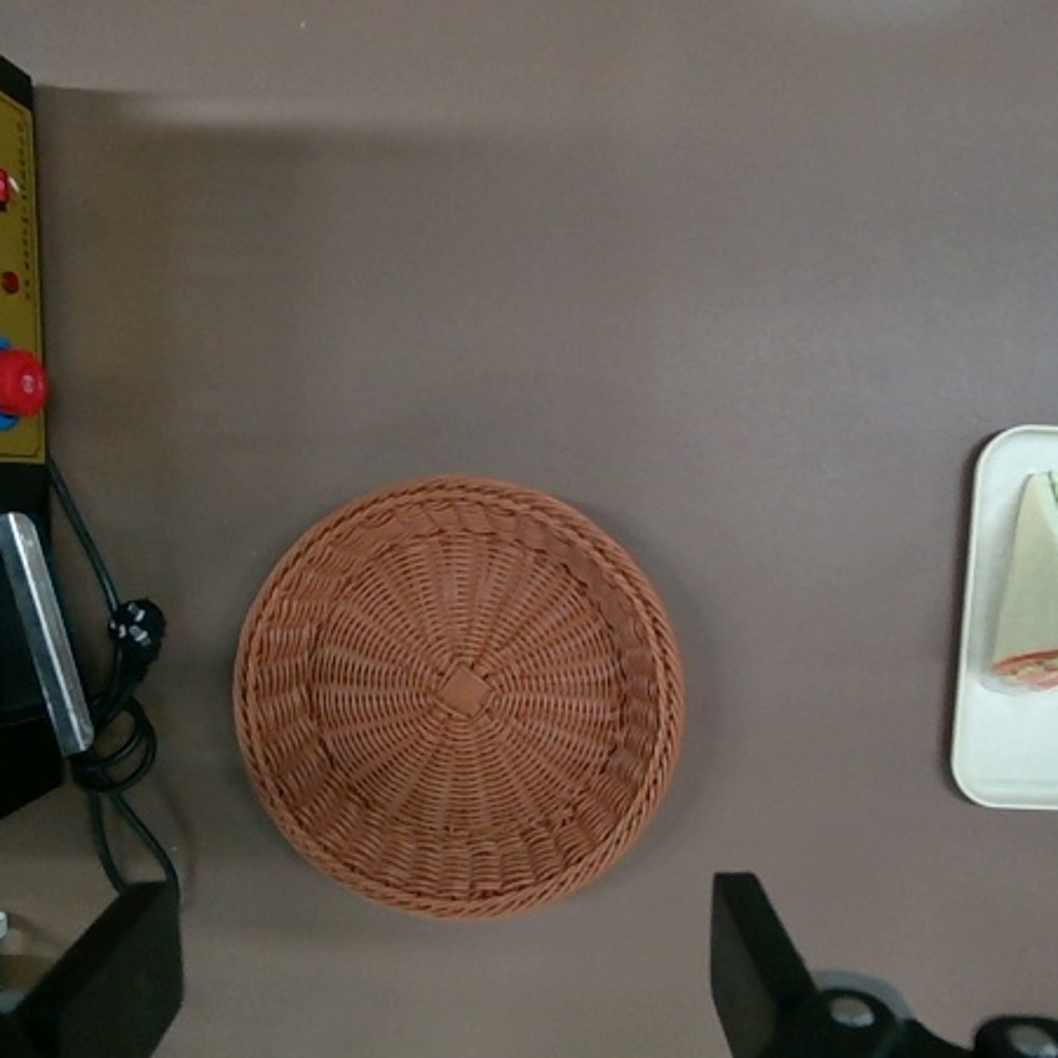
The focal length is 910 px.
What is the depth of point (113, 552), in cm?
64.2
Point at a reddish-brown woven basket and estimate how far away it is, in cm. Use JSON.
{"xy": [458, 695], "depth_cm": 63.3}
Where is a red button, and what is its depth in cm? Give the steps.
Position in the image: (12, 383)
Edge pixels: (17, 348), (17, 416)
Size in pixels = 416 - 348 = 68 px
Real size ~ 4.2 cm
Distance = focal length * real size / size in pixels = 910 * 4.2 / 68 = 56.2 cm
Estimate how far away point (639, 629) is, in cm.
59.6
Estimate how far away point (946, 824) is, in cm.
64.8
